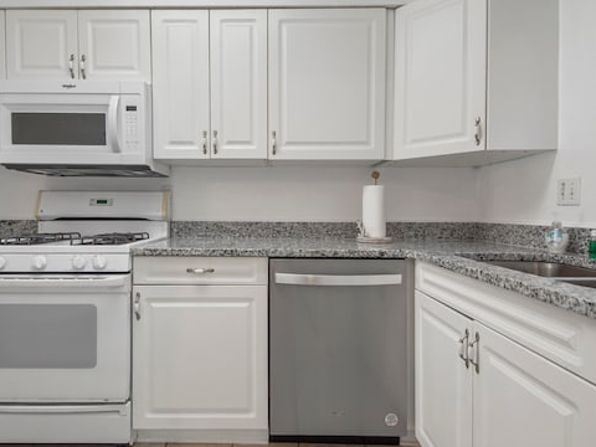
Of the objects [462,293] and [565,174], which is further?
[565,174]

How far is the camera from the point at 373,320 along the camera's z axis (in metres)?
1.80

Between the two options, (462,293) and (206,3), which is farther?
(206,3)

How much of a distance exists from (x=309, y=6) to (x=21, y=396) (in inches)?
84.9

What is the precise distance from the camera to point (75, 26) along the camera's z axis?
1993 millimetres

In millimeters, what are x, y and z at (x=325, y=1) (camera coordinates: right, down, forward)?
(130, -1061, 2061)

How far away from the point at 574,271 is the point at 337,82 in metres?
1.25

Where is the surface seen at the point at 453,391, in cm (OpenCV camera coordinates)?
(51, 55, 144)

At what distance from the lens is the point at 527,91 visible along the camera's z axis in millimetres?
1796

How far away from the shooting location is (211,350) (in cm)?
179

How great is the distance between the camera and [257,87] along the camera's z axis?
206 cm

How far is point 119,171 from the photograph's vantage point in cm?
215

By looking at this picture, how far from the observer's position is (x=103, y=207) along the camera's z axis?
2.24 metres

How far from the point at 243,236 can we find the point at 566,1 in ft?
5.76

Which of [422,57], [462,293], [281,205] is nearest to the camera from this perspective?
[462,293]

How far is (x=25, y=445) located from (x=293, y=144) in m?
1.80

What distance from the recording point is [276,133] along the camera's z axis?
2074mm

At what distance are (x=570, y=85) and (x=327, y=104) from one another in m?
0.98

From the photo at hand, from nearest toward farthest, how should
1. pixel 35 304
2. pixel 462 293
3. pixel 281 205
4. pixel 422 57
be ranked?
pixel 462 293 → pixel 35 304 → pixel 422 57 → pixel 281 205

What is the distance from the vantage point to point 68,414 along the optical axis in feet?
5.60

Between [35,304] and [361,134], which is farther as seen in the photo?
[361,134]

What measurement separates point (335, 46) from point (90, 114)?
1206 millimetres

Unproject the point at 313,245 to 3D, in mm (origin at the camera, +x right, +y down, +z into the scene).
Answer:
(68, 100, 1980)
